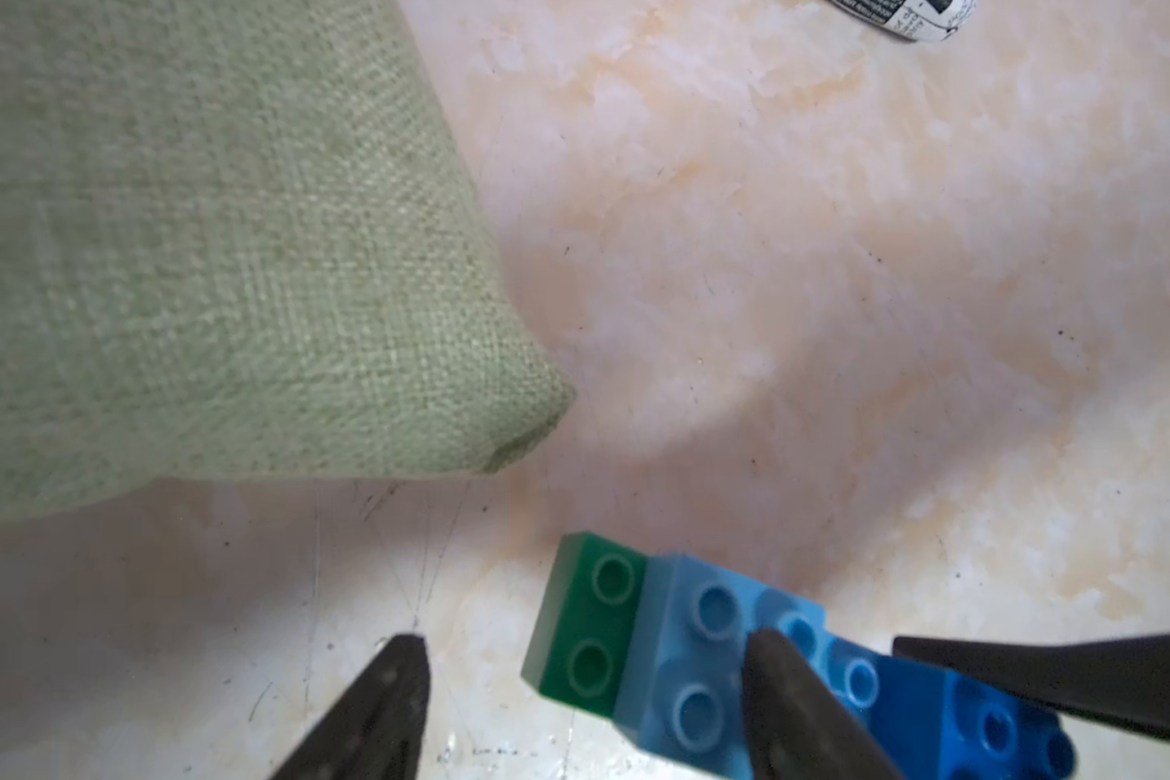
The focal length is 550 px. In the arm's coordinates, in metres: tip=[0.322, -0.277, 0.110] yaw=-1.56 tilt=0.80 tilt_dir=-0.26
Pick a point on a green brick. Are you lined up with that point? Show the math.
Green brick: pixel (586, 629)
Going straight down, the gripper lands at: (556, 639)
Gap right in the image ≈ 0.006 m
Gap up in the image ≈ 0.001 m
Image right, in the arm's axes = (cos(yaw), sin(yaw)) = (cos(-1.56), sin(-1.56)) = (0.011, -1.000)
Image up, in the arm's axes = (-sin(yaw), cos(yaw)) = (1.000, 0.011)
Move = gap right · image right + gap up · image up = 0.006 · (0.011, -1.000) + 0.001 · (1.000, 0.011) = (0.001, -0.006) m
Target = tip + move = (0.322, -0.277) + (0.001, -0.006) = (0.323, -0.283) m
Distance to move = √(0.001² + (-0.006)²) = 0.006 m
Lined up (within 0.02 m)? 0.006 < 0.02, so yes
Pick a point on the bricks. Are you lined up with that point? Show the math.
Bricks: pixel (685, 658)
Going straight down, the gripper lands at: (556, 639)
Gap right in the image ≈ 0.020 m
Gap up in the image ≈ -0.002 m
Image right, in the arm's axes = (cos(yaw), sin(yaw)) = (cos(-1.56), sin(-1.56)) = (0.011, -1.000)
Image up, in the arm's axes = (-sin(yaw), cos(yaw)) = (1.000, 0.011)
Move = gap right · image right + gap up · image up = 0.020 · (0.011, -1.000) + (-0.002) · (1.000, 0.011) = (-0.002, -0.020) m
Target = tip + move = (0.322, -0.277) + (-0.002, -0.020) = (0.320, -0.297) m
Distance to move = √((-0.002)² + (-0.020)²) = 0.02010 m
Lined up (within 0.02 m)? 0.02010 ≥ 0.02, so no
